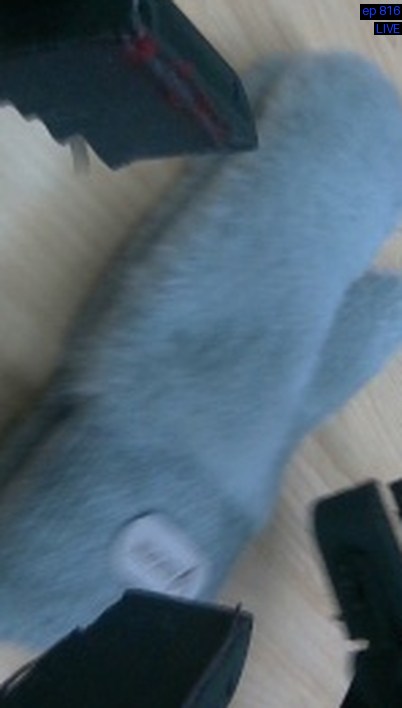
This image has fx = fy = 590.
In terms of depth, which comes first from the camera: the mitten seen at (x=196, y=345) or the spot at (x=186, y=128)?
spot at (x=186, y=128)
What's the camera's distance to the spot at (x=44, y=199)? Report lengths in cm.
19
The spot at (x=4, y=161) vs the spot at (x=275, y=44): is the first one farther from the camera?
no
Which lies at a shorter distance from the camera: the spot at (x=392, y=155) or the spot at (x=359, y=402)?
spot at (x=392, y=155)
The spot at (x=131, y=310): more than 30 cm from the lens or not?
no
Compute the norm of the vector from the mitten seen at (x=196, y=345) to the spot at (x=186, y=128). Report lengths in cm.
9
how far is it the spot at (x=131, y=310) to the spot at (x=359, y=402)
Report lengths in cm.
20
